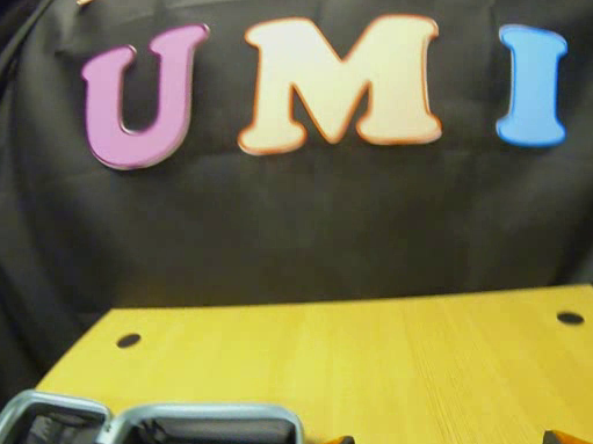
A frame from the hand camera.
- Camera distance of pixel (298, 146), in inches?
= 25.4
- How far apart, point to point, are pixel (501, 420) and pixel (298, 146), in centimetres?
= 56.3
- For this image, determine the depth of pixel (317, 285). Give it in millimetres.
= 740
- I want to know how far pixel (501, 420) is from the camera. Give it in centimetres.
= 30.0
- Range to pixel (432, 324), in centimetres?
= 53.2
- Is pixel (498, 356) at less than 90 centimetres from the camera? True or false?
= true
